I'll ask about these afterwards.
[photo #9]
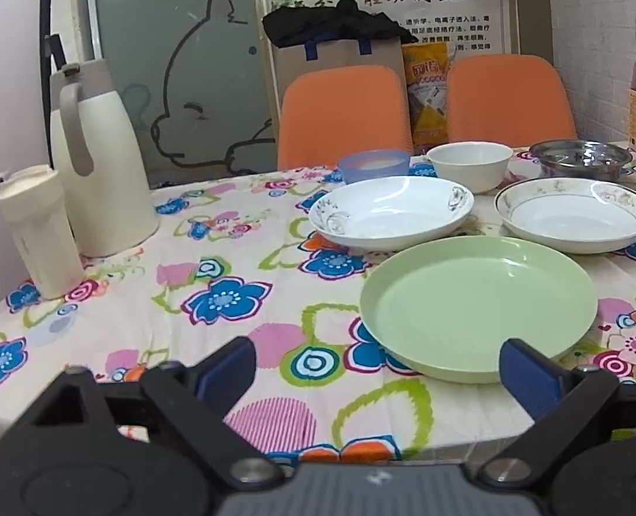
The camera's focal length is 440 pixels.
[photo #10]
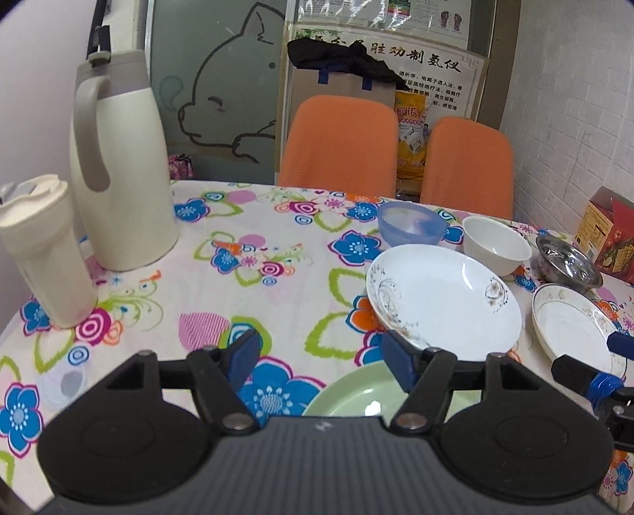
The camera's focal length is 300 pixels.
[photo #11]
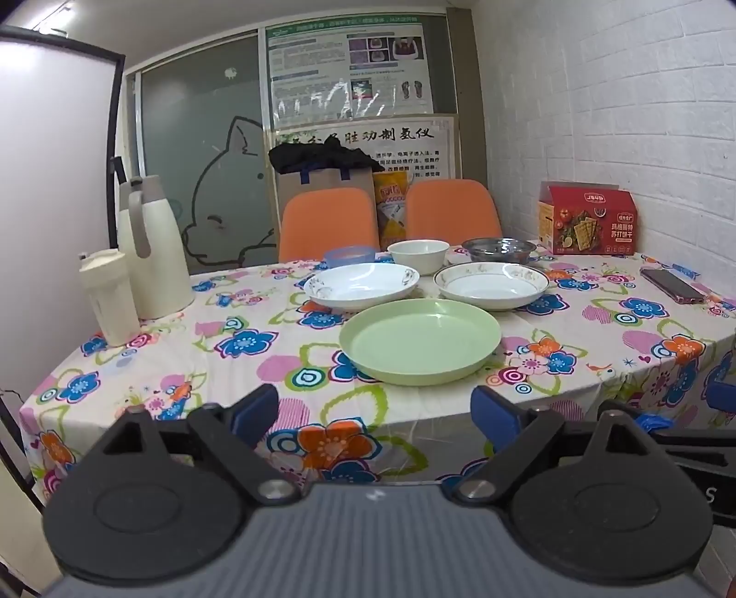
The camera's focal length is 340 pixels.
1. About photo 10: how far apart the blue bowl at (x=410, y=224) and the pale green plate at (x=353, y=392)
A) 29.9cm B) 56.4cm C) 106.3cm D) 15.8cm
A) 29.9cm
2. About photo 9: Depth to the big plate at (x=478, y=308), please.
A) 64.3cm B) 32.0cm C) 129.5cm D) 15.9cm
B) 32.0cm
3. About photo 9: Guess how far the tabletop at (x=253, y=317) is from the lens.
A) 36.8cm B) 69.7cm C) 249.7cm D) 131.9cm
A) 36.8cm
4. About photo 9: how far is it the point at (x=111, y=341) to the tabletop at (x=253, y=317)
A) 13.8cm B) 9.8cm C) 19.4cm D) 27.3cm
A) 13.8cm
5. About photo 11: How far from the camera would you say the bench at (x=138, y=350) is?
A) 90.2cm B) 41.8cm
B) 41.8cm
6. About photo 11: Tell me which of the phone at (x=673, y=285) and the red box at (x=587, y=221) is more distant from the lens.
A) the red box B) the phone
A) the red box
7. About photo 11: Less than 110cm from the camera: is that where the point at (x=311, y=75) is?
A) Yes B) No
B) No
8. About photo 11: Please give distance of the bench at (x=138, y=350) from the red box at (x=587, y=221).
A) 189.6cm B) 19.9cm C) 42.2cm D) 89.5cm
D) 89.5cm
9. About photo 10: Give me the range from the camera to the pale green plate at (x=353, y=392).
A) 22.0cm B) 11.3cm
A) 22.0cm
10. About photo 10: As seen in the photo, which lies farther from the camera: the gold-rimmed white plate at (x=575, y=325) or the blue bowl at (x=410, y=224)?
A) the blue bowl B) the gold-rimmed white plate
A) the blue bowl
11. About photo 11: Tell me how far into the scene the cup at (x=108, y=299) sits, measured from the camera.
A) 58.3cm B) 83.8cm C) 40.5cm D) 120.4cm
C) 40.5cm
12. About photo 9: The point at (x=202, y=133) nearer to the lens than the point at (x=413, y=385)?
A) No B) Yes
A) No
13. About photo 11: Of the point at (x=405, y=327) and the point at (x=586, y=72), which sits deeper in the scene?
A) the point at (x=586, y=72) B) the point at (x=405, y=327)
A) the point at (x=586, y=72)
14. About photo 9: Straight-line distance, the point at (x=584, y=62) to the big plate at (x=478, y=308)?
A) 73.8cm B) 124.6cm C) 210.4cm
B) 124.6cm
